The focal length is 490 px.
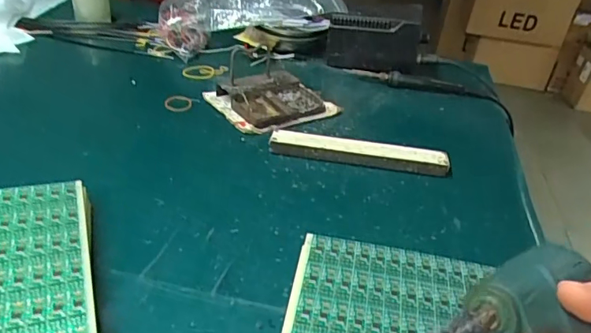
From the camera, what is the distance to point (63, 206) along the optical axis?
408 millimetres

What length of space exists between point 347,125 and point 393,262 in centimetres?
28.4

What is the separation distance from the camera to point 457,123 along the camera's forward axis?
0.68 m

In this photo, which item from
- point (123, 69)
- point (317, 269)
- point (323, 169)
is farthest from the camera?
point (123, 69)

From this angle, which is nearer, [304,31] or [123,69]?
[123,69]

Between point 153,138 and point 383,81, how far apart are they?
362 mm

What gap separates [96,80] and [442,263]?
1.632ft

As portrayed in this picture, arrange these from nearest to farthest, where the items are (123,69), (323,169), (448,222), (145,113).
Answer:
1. (448,222)
2. (323,169)
3. (145,113)
4. (123,69)

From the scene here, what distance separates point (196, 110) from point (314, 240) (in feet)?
1.00

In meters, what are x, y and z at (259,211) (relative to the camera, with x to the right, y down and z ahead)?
(-0.034, 0.043, 0.473)

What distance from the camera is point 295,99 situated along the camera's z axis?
25.92 inches

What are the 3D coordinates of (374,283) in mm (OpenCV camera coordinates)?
(59, 87, 368)

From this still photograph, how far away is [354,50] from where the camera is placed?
2.504ft

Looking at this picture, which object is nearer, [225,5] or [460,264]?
[460,264]

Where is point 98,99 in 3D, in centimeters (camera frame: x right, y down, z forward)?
(-24.3, -8.2, 60.8)

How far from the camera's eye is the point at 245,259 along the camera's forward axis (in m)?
0.42

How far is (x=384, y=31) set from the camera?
0.75 meters

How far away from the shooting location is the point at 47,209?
1.321 feet

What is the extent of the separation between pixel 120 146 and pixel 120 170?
0.04 m

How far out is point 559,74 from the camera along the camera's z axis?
8.403 feet

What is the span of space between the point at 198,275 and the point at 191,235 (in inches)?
2.01

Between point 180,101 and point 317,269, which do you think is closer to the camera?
point 317,269

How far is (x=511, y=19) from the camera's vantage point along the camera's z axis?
238.3 centimetres
